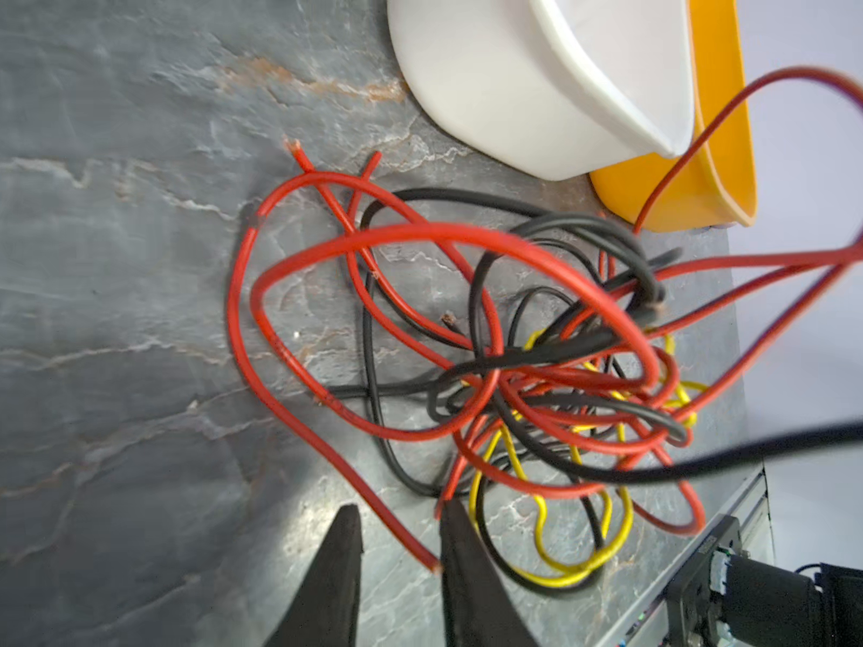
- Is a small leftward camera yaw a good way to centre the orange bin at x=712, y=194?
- no
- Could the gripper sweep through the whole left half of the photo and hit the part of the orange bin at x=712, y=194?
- no
